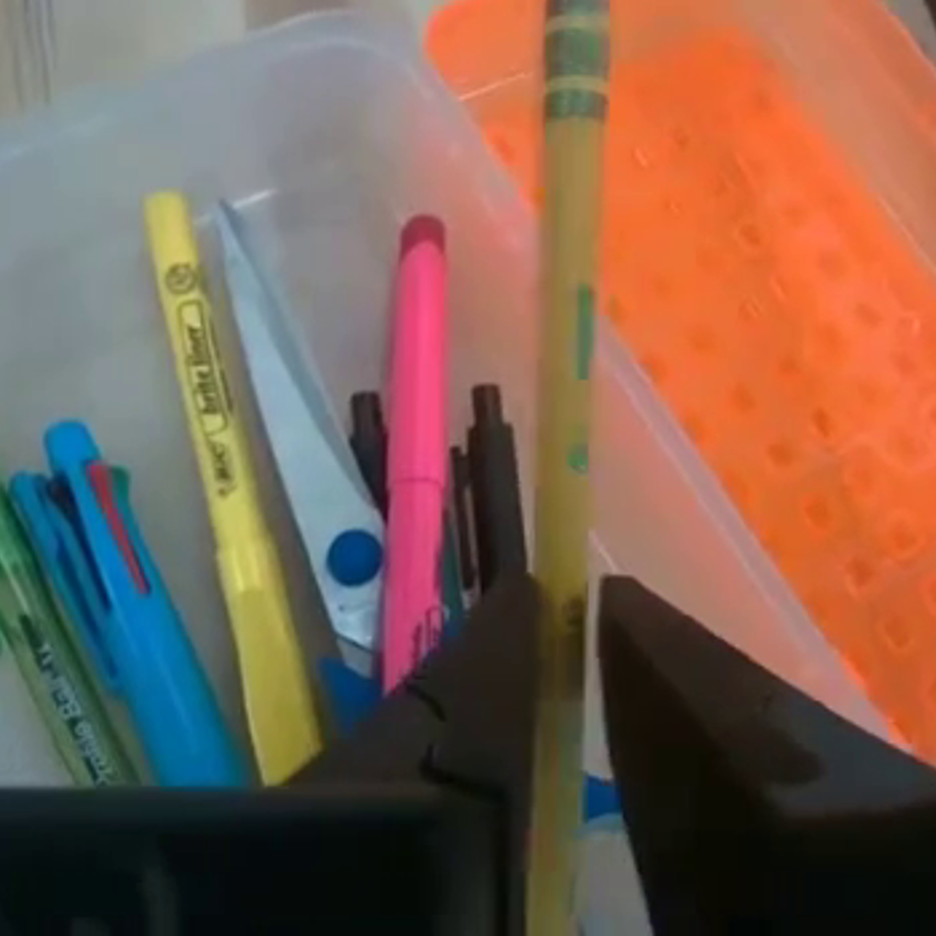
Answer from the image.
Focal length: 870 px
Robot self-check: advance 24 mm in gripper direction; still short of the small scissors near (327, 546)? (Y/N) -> Y
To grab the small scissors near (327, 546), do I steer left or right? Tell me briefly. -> My answer: left.
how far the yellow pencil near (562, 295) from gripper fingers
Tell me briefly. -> Estimated at 39 mm.
